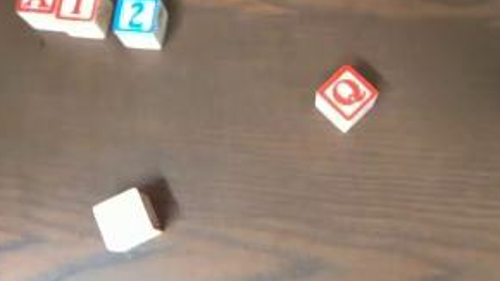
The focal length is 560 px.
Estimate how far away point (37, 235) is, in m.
0.387
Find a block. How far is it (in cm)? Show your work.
Location: (347, 93)
Edges: (327, 116), (363, 80)
Apparent size = √((363 - 327)² + (116 - 80)²) = 51 px
Actual size ≈ 3.5 cm
Distance from the camera = focal length · actual size / apparent size = 560 · 3.5 / 51 = 38.4 cm
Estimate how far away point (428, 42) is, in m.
0.412
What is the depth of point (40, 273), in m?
0.379
